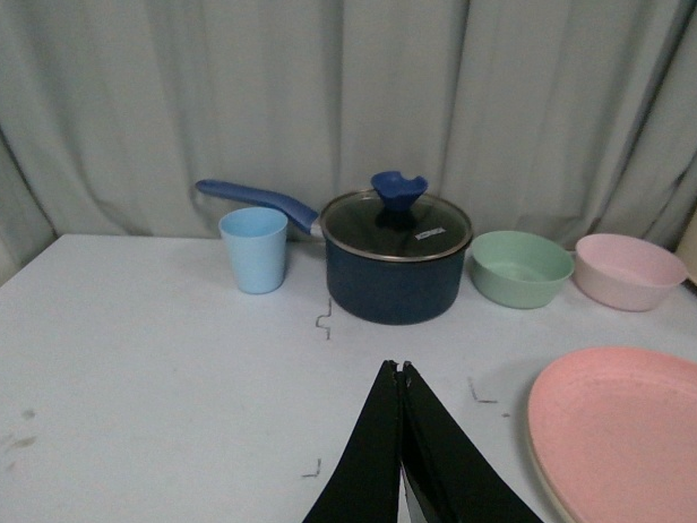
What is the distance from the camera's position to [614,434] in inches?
14.46

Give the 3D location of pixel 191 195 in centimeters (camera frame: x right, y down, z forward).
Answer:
(-20.5, -8.6, 59.1)

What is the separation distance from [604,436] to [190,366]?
1.230ft

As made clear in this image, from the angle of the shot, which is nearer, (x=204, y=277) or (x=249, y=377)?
(x=249, y=377)

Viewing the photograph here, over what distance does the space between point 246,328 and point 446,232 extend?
0.240 m

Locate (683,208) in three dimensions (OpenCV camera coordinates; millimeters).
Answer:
(432, -68, 579)

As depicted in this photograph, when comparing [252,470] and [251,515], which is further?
[252,470]

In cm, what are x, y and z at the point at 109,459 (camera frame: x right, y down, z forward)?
(-18.9, 15.6, 35.0)

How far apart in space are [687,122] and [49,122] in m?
0.739

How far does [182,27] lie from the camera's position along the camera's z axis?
0.475 m

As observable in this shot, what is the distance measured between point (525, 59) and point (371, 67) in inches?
6.34

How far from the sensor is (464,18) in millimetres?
460

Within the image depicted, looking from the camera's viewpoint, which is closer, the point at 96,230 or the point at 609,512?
the point at 609,512

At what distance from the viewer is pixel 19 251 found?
58.5cm

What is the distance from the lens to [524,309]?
0.533 m

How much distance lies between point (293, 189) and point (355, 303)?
0.575ft

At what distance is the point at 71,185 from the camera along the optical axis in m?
0.587

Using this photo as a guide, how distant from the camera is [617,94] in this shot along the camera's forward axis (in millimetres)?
499

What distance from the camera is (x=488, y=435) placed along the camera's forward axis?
373mm

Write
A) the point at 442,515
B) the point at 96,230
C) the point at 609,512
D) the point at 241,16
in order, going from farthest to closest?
1. the point at 96,230
2. the point at 241,16
3. the point at 609,512
4. the point at 442,515

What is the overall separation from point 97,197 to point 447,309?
0.482 meters

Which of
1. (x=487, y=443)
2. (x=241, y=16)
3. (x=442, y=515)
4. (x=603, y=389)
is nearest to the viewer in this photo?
(x=442, y=515)

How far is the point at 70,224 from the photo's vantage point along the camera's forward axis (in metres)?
0.643
